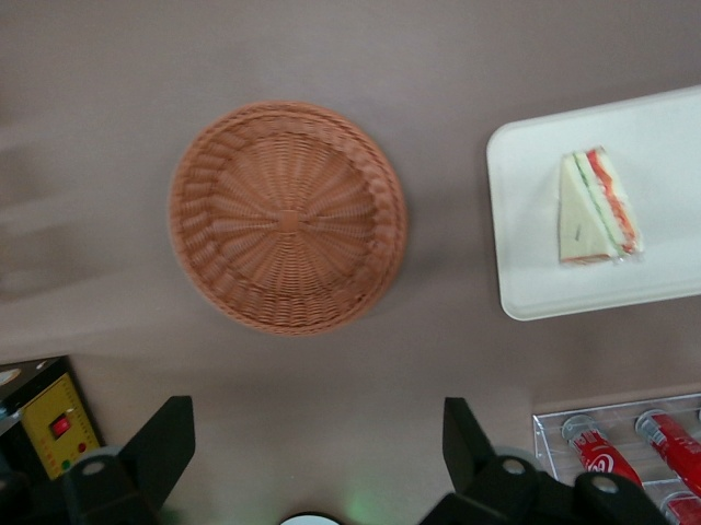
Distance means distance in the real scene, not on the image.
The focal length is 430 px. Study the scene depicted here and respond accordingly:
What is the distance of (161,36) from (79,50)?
0.108 metres

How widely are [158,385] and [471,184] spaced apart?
1.838 feet

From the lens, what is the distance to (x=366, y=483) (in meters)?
0.707

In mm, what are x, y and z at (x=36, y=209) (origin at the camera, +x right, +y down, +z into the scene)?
(-443, -82, 590)

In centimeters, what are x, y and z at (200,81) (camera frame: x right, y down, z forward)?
(-19.0, -23.3, 52.7)

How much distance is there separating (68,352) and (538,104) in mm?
762

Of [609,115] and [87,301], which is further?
[87,301]

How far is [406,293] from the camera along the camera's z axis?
599 millimetres

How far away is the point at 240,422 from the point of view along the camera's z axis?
2.238 feet

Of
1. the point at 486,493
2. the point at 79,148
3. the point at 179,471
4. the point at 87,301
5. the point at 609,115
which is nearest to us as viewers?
the point at 486,493

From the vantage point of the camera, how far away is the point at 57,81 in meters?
0.537

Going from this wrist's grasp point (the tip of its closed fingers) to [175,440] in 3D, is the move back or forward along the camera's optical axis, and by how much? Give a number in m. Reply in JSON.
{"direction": "back", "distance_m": 0.029}

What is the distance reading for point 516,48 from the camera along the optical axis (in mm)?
498

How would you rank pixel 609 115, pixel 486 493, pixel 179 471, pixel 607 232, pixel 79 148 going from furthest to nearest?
pixel 79 148 → pixel 609 115 → pixel 607 232 → pixel 179 471 → pixel 486 493

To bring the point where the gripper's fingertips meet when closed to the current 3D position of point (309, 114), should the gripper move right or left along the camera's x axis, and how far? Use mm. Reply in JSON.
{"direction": "left", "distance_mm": 37}

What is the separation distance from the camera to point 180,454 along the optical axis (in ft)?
0.451

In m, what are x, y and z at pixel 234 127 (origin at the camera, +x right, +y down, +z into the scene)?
(-0.138, -0.164, 0.494)

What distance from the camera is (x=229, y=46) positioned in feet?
1.682

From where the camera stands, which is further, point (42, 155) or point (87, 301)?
point (87, 301)

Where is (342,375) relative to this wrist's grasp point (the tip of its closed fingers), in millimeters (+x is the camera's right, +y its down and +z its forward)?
(-5, 111, 481)

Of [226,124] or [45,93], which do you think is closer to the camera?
[226,124]

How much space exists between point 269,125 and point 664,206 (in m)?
0.509

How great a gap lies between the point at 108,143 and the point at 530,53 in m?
0.542

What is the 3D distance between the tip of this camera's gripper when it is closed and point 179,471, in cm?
5.4

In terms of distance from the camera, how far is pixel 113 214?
58.6 cm

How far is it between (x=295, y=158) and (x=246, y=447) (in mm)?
476

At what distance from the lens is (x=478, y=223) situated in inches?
22.17
